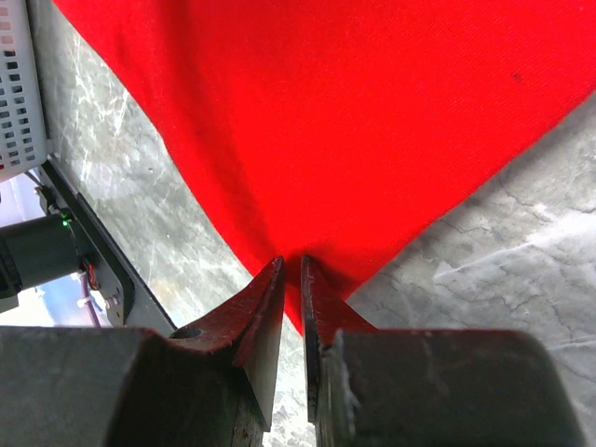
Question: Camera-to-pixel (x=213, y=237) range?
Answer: 20.4 cm

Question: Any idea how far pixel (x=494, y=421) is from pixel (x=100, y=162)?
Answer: 32.8 cm

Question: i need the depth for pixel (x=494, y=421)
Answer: 2.9 cm

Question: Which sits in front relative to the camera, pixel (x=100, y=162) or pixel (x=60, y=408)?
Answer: pixel (x=60, y=408)

